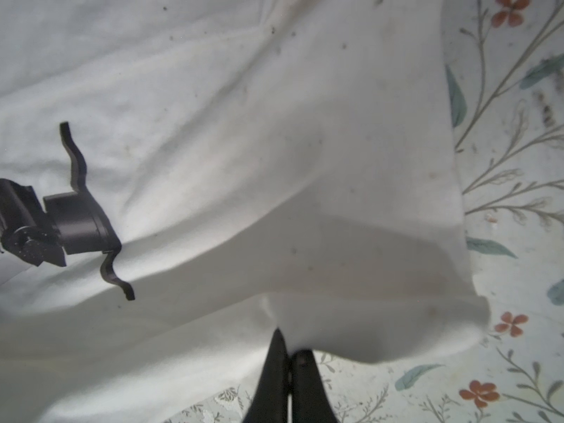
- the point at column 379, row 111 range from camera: 107 millimeters.
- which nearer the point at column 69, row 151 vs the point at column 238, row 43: The point at column 238, row 43.
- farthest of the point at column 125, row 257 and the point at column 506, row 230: The point at column 125, row 257.
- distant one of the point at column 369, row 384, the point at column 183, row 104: The point at column 369, row 384.
